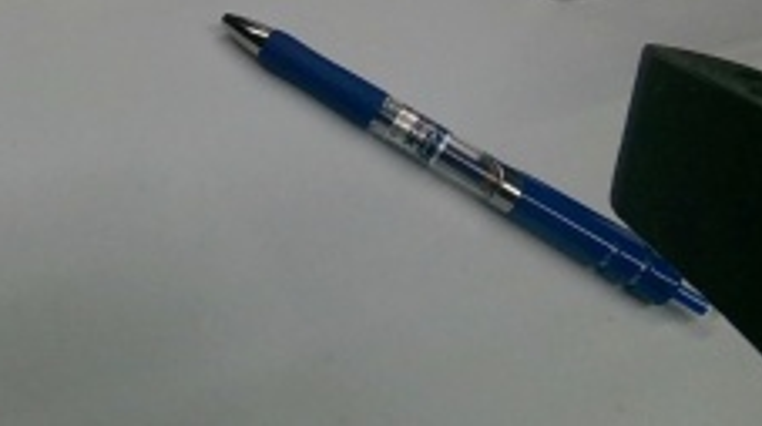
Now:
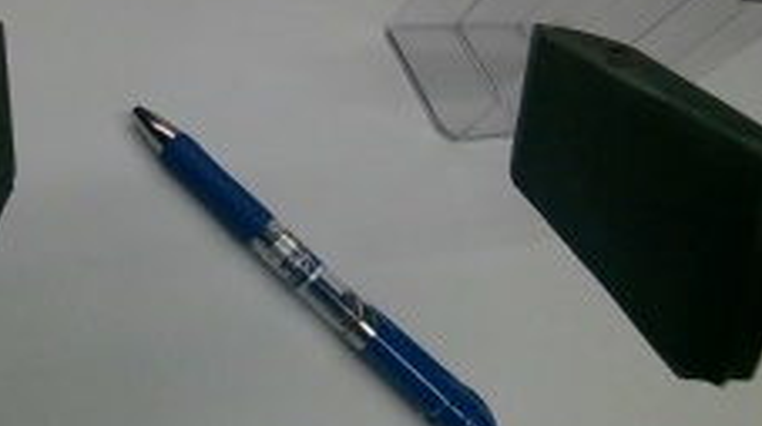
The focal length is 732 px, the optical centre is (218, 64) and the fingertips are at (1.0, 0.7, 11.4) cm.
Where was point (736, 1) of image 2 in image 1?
out of view
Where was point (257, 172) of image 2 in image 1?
[362, 54]
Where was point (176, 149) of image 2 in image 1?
[273, 48]
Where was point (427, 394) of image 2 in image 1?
[592, 244]
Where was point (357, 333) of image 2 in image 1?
[502, 196]
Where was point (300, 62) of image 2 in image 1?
out of view
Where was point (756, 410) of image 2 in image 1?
out of view
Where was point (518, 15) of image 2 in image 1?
out of view
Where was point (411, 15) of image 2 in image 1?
out of view
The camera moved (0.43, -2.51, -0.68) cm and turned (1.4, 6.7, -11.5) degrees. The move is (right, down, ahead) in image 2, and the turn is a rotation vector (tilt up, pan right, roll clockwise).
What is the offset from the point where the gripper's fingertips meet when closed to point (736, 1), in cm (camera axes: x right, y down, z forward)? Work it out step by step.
Match in image 1: out of view, so can't triangulate
Estimated depth ≈ 25.8 cm
Right of the camera ≈ 18.5 cm
Down from the camera ≈ -2.2 cm
Offset = (right, down, depth) − fingertips = (18.5, -2.2, 25.8) − (1.0, 0.7, 11.4) = (17.5, -2.9, 14.4) cm
Between the fingers? no
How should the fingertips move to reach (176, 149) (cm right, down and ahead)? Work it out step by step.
Match in image 1: (273, 48)
Lens distortion: small
With the camera's turn undone = (273, 48) rotated by (-1.4, -6.7, 11.5) degrees = (188, 69)
Disparity in y = 69 − 149 = -80 px
Pixels from centre = 69 − 64 = 5 px
Depth = (focal length × move down − pixels from centre × move ahead) ÷ disparity = (732 × (-2.51) − 5 × (-0.68)) ÷ (-80) = (-1837.32 − (-3.4)) ÷ (-80) = -1833.92 ÷ (-80) = 22.9 cm
Right of the camera = (x − centre x) × depth ÷ focal length = (176 − 218) × 22.9 ÷ 732 = -1.3 cm
Down from the camera = (y − centre y) × depth ÷ focal length = (149 − 64) × 22.9 ÷ 732 = 2.7 cm
Offset = (right, down, depth) − fingertips = (-1.3, 2.7, 22.9) − (1.0, 0.7, 11.4) = (-2.3, 2.0, 11.5) cm
Between the fingers? no
